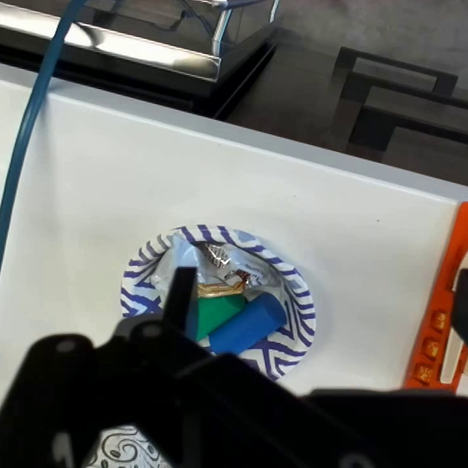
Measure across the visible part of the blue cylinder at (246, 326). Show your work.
Actual size: about 2.6 cm
Opposite edges: (238, 314), (256, 341)
Size in pixels = sqrt((256 - 238)^2 + (341 - 314)^2) = 32 px
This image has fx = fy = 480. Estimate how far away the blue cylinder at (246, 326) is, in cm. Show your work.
Distance from the camera = focal length * actual size / size in pixels = 480 * 2.6 / 32 = 39.0 cm
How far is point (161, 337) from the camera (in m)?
0.113
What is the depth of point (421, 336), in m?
0.375
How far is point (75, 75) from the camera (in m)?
0.388
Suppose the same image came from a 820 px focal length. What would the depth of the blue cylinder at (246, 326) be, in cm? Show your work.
Distance from the camera = focal length * actual size / size in pixels = 820 * 2.6 / 32 = 66.6 cm
